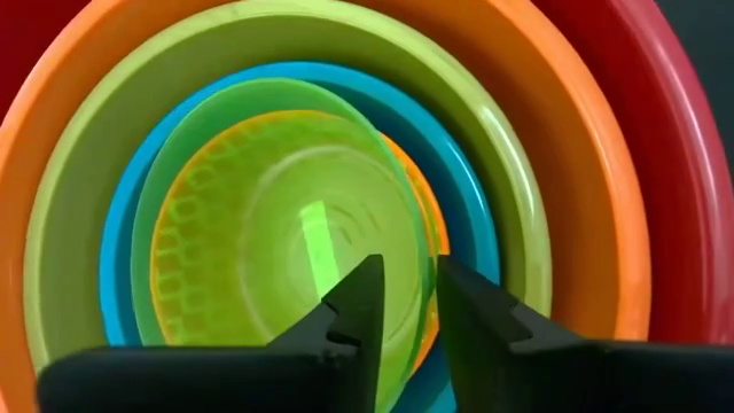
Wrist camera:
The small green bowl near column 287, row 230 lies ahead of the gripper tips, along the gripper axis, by 0.033 m.
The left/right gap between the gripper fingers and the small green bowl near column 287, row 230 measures 0.041 m left.
